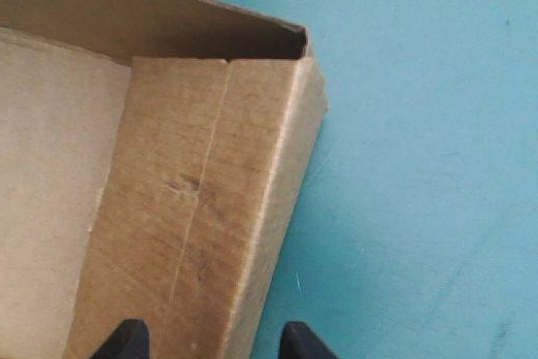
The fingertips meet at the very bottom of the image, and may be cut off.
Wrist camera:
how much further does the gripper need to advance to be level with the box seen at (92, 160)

6.3in

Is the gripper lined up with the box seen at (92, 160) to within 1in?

no

